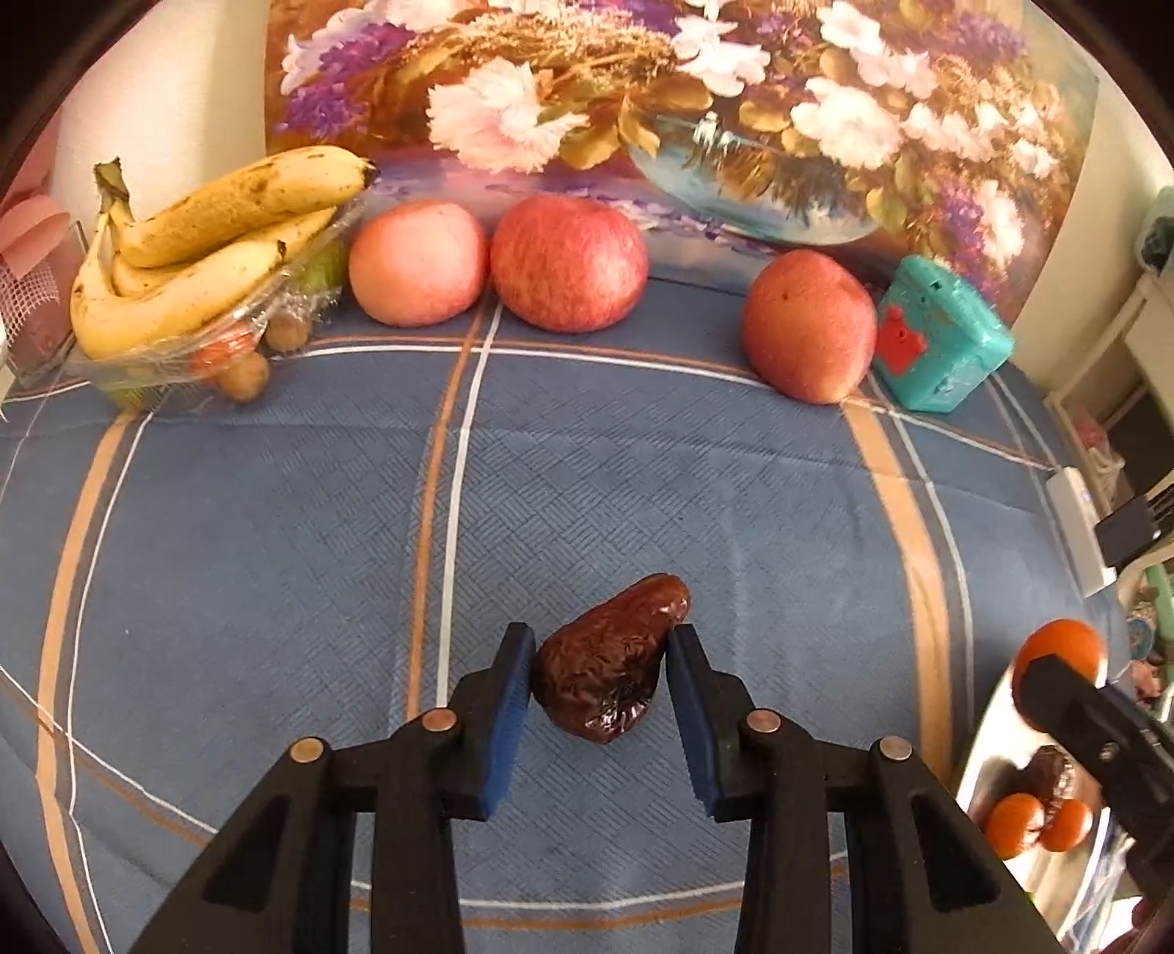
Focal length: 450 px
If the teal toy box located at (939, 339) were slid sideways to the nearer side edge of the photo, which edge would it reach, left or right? right
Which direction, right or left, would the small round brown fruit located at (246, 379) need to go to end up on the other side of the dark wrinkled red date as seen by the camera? right
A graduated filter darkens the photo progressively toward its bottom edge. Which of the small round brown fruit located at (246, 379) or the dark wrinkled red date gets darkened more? the dark wrinkled red date
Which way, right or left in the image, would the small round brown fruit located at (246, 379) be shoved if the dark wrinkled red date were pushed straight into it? left
